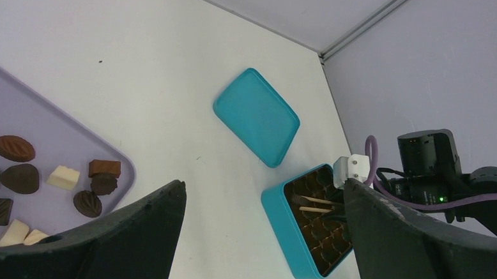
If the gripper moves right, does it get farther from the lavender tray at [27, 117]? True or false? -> True
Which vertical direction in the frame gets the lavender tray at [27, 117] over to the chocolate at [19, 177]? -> Down
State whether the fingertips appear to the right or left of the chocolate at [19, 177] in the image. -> Right
